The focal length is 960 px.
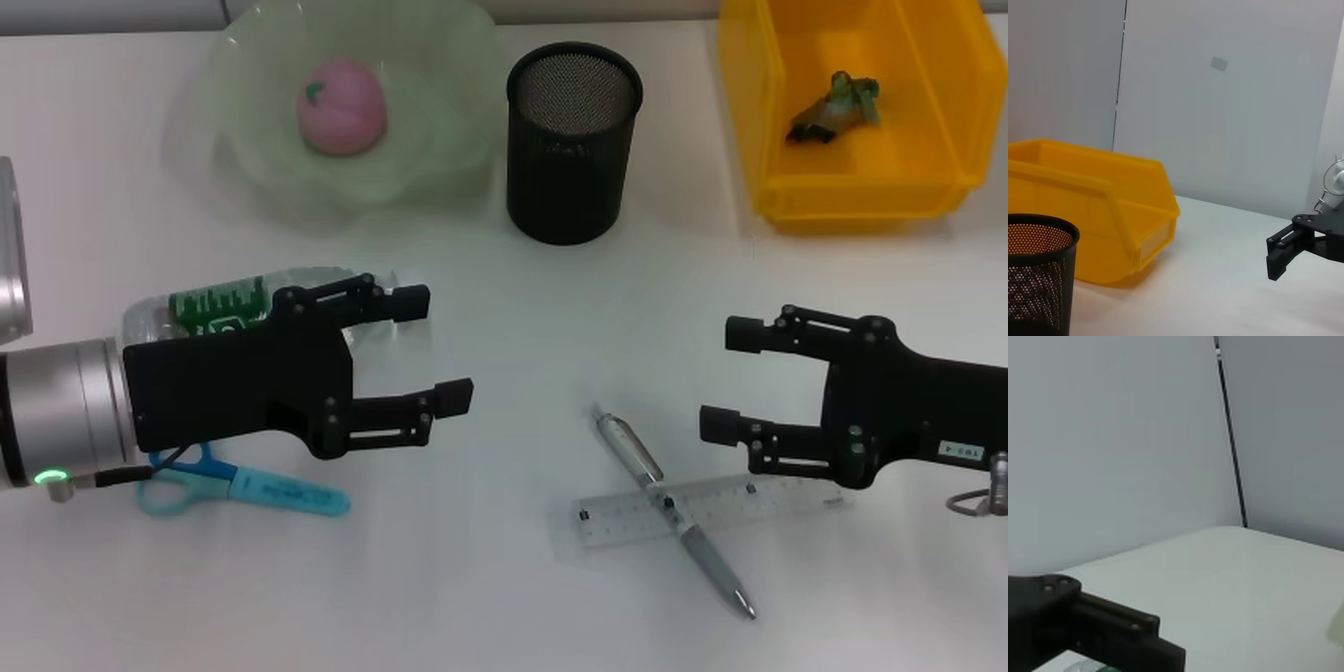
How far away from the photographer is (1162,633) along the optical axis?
70.4cm

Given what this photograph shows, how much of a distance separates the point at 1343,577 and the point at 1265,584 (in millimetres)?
61

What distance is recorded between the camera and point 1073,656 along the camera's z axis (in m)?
0.681

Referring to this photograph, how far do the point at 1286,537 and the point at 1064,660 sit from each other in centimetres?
34.5

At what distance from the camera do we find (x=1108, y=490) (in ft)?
3.127

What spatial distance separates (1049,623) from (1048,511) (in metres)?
0.591

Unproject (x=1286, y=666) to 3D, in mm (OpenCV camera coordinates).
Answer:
(69, 102, 611)

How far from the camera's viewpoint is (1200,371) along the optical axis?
973 mm

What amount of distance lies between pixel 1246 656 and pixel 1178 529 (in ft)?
1.201

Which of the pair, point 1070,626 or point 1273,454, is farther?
point 1273,454

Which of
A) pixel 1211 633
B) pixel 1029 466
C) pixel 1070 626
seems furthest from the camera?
pixel 1029 466

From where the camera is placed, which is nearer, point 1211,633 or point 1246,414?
point 1211,633

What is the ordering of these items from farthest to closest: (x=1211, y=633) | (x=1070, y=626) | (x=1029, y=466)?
(x=1029, y=466) → (x=1211, y=633) → (x=1070, y=626)

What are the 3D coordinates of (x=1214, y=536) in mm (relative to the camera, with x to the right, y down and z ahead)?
(39, 33, 966)

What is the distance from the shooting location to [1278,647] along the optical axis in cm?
64.4

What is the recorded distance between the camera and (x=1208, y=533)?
0.986 metres

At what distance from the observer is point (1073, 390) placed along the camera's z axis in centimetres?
92.1

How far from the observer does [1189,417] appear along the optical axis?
97.6 cm

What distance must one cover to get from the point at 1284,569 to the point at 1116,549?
0.700ft

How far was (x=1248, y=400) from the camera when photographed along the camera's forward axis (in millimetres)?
952

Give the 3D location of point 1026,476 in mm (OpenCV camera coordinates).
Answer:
(-144, -27, 914)

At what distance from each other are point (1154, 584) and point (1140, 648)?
0.496m

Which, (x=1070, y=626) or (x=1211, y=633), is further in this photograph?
(x=1211, y=633)
